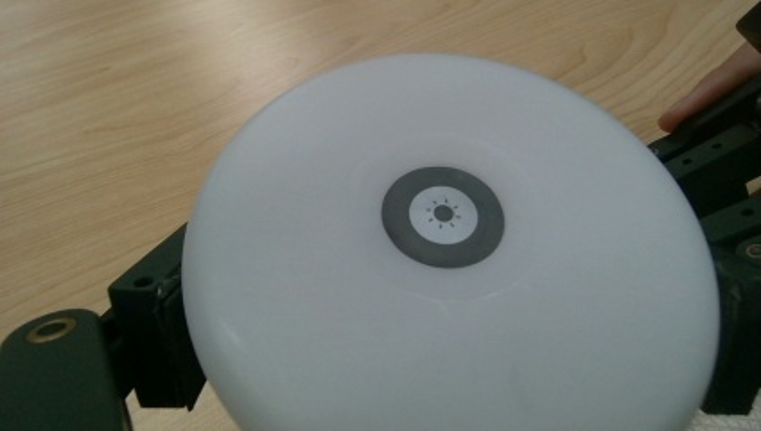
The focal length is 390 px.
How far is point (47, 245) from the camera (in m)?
0.19
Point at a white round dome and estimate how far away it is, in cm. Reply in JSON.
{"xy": [449, 270], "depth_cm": 6.1}
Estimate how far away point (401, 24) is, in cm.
29.7
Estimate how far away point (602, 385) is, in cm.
5.3
